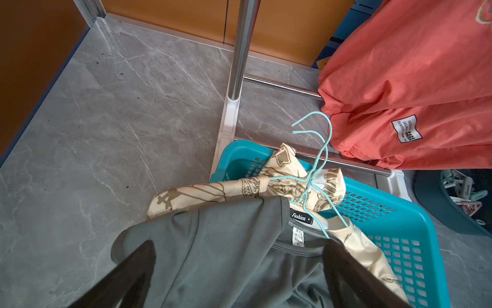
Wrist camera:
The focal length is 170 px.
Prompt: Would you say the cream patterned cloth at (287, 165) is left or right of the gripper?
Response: Going by the photo, right.

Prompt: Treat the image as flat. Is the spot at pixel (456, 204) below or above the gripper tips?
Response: In the image, the spot at pixel (456, 204) is above the gripper tips.

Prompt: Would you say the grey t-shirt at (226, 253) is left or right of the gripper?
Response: Going by the photo, left.

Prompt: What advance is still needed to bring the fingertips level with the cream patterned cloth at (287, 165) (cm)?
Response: Approximately 15.0 cm.

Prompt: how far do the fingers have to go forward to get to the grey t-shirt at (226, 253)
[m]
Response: The grey t-shirt at (226, 253) is 0.065 m ahead.

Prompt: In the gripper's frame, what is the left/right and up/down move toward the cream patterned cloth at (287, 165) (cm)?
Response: Go 6.7 cm to the right and 4.0 cm down.

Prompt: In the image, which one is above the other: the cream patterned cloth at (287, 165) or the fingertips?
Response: In the image, the cream patterned cloth at (287, 165) is above the fingertips.

